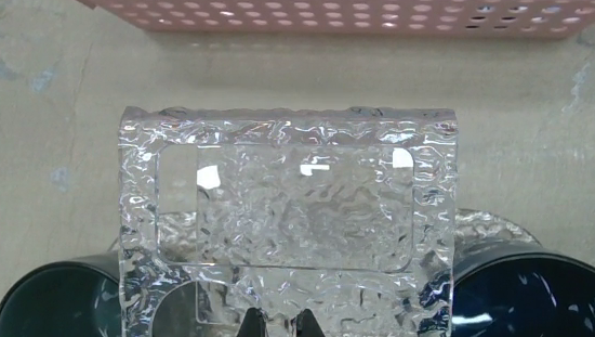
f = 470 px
If I'm looking through this camera, how far away is the spot at pixel (370,4) in millimeters?
Answer:
roughly 232 mm
Tell me whether the spot at pixel (322,46) is closer to the camera than the spot at pixel (373,199).
Answer:
no
what depth is the spot at pixel (262,31) at
Give it in millimeters.
Answer:
roughly 303 mm
Tell me the distance from the viewpoint to the spot at pixel (264,50). Give it in millimeters.
Answer:
roughly 304 mm
At what distance from the camera does the spot at pixel (199,122) appear in millimeters?
Answer:
roughly 146 mm
